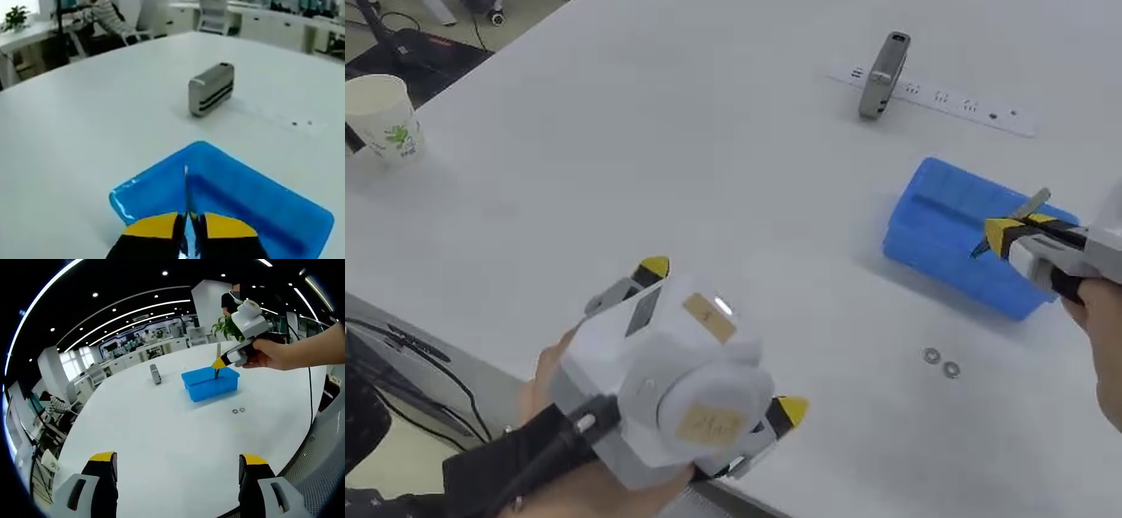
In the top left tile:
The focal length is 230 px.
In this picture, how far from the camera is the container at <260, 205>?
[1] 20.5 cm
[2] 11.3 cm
[1]
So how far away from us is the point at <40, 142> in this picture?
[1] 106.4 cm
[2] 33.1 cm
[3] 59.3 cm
[2]
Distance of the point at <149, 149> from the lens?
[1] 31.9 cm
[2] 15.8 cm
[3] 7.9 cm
[1]
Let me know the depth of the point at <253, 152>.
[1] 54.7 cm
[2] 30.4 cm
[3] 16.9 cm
[2]
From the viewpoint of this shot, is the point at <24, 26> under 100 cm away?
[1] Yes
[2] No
[2]
